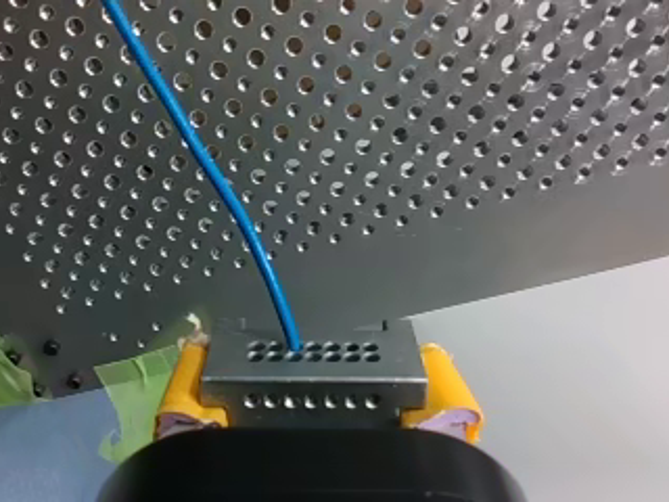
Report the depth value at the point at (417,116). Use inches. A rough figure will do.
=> Its depth is about 13 inches.
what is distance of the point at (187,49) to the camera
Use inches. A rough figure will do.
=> It's about 12 inches away.
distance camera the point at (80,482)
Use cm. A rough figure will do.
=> It's roughly 56 centimetres from the lens.
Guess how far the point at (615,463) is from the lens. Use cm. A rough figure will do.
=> Maybe 47 centimetres.
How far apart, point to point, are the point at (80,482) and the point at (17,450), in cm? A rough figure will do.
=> roughly 6 centimetres
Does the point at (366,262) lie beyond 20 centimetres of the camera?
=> Yes.
